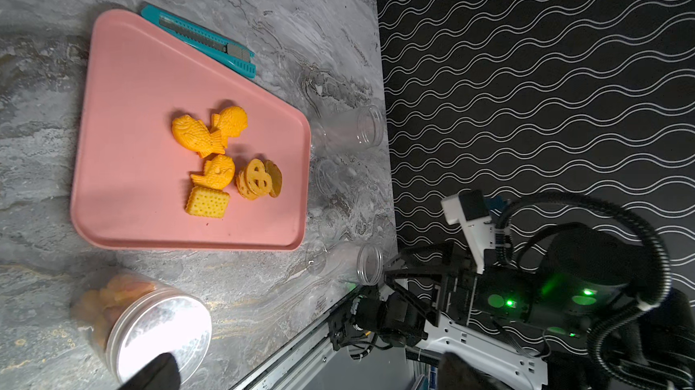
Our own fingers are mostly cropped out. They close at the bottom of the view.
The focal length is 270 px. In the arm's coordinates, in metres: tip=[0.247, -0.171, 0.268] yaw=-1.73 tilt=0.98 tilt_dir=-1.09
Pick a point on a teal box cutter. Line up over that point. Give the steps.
Teal box cutter: at (200, 36)
Going straight down, the gripper lands at: (156, 306)
Gap right in the picture: about 0.083 m
Gap up in the picture: about 0.266 m
Picture right, in the arm's axes = (cos(yaw), sin(yaw)) = (cos(-1.73), sin(-1.73)) = (-0.159, -0.987)
Picture up, in the arm's axes = (-sin(yaw), cos(yaw)) = (0.987, -0.159)
Move = gap right * picture right + gap up * picture up = 0.083 * (-0.159, -0.987) + 0.266 * (0.987, -0.159) = (0.249, -0.124) m
New position = tip + move = (0.247, -0.171) + (0.249, -0.124) = (0.496, -0.295) m
Distance to move = sqrt(0.249^2 + (-0.124)^2) = 0.278 m
Lined up before moving (within 0.02 m)? 0.278 >= 0.02, so no
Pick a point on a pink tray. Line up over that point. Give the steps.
Pink tray: at (126, 115)
Going straight down, the gripper lands at: (156, 306)
Gap right in the picture: about 0.012 m, ignoring height (the point only appears left of the landing spot because of the viewpoint)
Gap up in the picture: about 0.157 m
Picture right, in the arm's axes = (cos(yaw), sin(yaw)) = (cos(-1.73), sin(-1.73)) = (-0.159, -0.987)
Picture up, in the arm's axes = (-sin(yaw), cos(yaw)) = (0.987, -0.159)
Move = gap right * picture right + gap up * picture up = 0.012 * (-0.159, -0.987) + 0.157 * (0.987, -0.159) = (0.153, -0.037) m
New position = tip + move = (0.247, -0.171) + (0.153, -0.037) = (0.400, -0.208) m
Distance to move = sqrt(0.153^2 + (-0.037)^2) = 0.157 m
Lined up before moving (within 0.02 m)? 0.157 >= 0.02, so no
